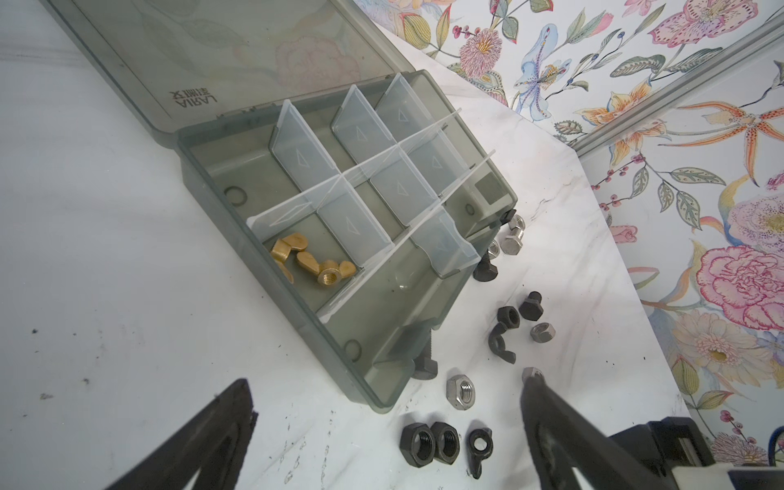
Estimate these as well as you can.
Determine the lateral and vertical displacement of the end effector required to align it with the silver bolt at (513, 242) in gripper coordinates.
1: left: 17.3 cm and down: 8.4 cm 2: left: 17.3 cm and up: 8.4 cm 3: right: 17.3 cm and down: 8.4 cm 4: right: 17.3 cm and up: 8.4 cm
3
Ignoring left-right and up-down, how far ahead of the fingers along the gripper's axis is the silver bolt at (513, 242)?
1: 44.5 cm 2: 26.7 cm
2
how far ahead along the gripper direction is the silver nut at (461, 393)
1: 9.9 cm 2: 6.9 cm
1
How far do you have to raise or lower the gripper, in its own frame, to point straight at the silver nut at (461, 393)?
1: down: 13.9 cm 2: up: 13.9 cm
1
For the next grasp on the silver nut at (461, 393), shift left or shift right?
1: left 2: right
2
